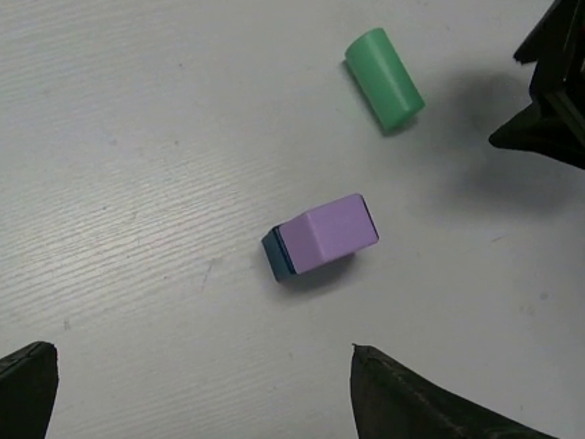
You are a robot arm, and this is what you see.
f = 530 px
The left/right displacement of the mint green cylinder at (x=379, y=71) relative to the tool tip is 10.8 cm to the right.
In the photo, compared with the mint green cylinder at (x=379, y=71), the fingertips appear lower.
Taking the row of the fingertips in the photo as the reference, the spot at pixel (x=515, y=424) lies below it.
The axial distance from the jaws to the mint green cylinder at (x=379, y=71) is 25.2 cm.
